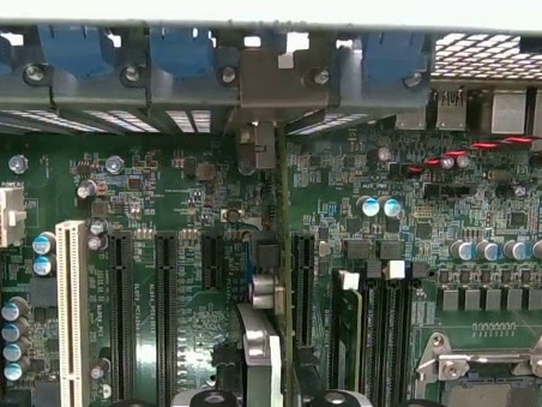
<question>How much more distant from the viewpoint is the gpu at pixel [263, 377] than the blue slot clips at pixel [180, 48]? Answer in a sentence.</question>
<answer>Relative to the blue slot clips at pixel [180, 48], the gpu at pixel [263, 377] is further back by 4.7 centimeters.</answer>
<question>I need to know: is the processor socket at pixel [489, 372] over 10 centimeters from the camera? Write 1 for yes and 0 for no.</question>
<answer>1</answer>
<question>Compute the depth of the spot at [214, 291] in camera coordinates. Answer in a sentence.</question>
<answer>The camera is separated from the spot at [214, 291] by 21.7 centimeters.</answer>
<question>the motherboard at pixel [206, 196] or the spot at [96, 103] nearer to camera
Answer in a sentence.</question>
<answer>Measured from the camera, the closer of the motherboard at pixel [206, 196] and the spot at [96, 103] is the spot at [96, 103].</answer>
<question>Looking at this photo, is the spot at [190, 143] or the spot at [314, 57] farther from where the picture was taken? Answer in a sentence.</question>
<answer>Of the spot at [190, 143] and the spot at [314, 57], the one sitting further away is the spot at [190, 143].</answer>
<question>Find the depth of the spot at [134, 303]. Answer in a sentence.</question>
<answer>Looking through the camera, the spot at [134, 303] is about 21.2 centimeters away.</answer>
<question>At what distance from the camera does the spot at [185, 258] appear? Answer in a sentence.</question>
<answer>From where the picture was taken, the spot at [185, 258] is about 21.4 centimeters away.</answer>
<question>Estimate the distance between the camera and the spot at [242, 81]. Answer in a sentence.</question>
<answer>The camera is separated from the spot at [242, 81] by 10.1 centimeters.</answer>
